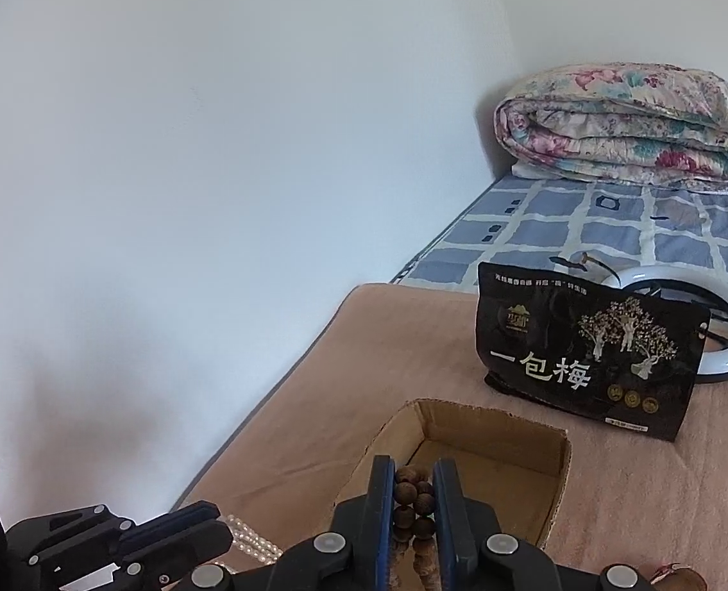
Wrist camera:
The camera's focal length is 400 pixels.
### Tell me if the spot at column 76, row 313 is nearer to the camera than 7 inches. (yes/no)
no

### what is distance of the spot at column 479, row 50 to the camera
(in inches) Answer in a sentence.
The distance from the camera to the spot at column 479, row 50 comes out to 38.4 inches.

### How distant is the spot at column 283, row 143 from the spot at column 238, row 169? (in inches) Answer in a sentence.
Measured in 3D, the distance from the spot at column 238, row 169 to the spot at column 283, row 143 is 3.4 inches.

